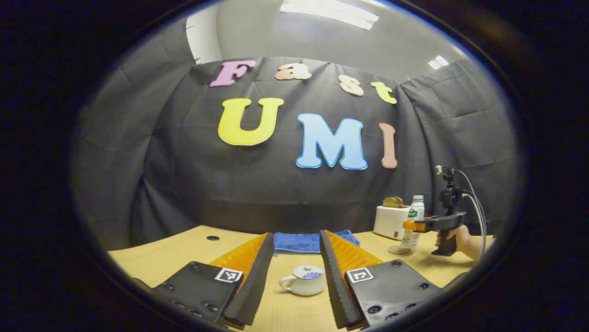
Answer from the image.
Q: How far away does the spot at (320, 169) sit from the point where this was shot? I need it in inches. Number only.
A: 26.9
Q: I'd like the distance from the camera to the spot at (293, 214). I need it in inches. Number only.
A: 25.4
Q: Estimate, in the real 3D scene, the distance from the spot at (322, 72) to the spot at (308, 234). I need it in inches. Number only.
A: 46.3
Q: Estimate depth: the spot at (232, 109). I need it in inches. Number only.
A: 28.4
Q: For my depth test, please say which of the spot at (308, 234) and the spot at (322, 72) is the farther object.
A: spot at (322, 72)
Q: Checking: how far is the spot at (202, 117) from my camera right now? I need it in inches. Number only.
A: 26.9
